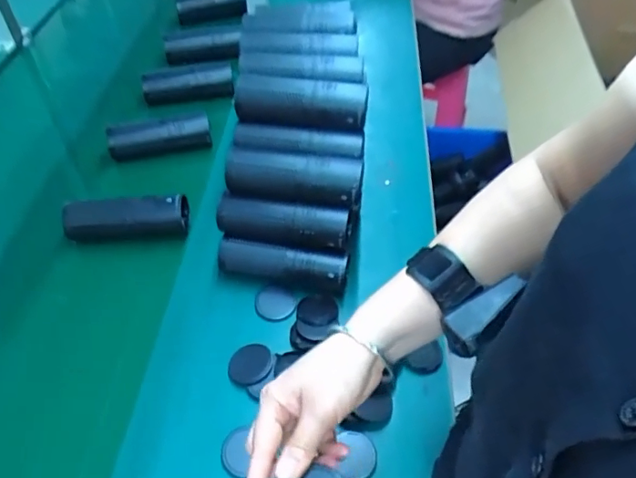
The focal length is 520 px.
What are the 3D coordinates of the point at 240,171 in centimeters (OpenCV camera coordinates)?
(-9.2, -8.1, 61.8)

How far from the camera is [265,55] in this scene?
676mm

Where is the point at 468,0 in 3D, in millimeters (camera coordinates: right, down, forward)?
(450, -711, 1554)

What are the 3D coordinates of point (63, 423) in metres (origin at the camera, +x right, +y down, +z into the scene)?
(-0.295, 0.214, 0.603)

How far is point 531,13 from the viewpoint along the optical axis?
1406mm

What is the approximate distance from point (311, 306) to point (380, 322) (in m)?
0.271

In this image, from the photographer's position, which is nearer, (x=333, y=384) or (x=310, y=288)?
(x=333, y=384)

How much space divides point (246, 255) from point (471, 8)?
4.191ft

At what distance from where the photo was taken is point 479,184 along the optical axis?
1450 mm

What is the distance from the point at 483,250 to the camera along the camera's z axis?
1.286ft

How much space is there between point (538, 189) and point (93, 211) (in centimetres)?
56.4

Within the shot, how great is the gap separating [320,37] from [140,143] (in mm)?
341

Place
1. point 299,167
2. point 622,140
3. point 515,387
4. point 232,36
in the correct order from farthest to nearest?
1. point 232,36
2. point 299,167
3. point 622,140
4. point 515,387

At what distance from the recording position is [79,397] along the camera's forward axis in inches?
24.20

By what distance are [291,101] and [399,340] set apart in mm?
355

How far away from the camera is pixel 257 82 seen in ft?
2.078

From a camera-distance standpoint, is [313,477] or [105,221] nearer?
[313,477]

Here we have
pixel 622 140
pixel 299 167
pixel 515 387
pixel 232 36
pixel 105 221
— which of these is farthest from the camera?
pixel 232 36

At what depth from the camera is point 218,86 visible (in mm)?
967

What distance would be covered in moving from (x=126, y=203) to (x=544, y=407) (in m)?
0.626

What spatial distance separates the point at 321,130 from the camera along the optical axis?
64.8cm

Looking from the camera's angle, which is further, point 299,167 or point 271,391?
point 299,167

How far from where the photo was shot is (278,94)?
0.634m
